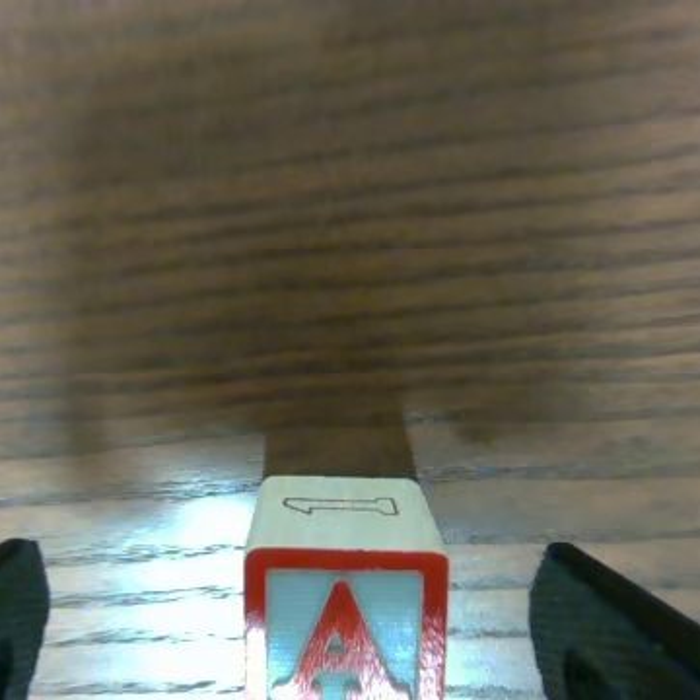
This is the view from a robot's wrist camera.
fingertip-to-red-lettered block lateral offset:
right by 1.0 cm
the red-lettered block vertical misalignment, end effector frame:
up by 0.6 cm
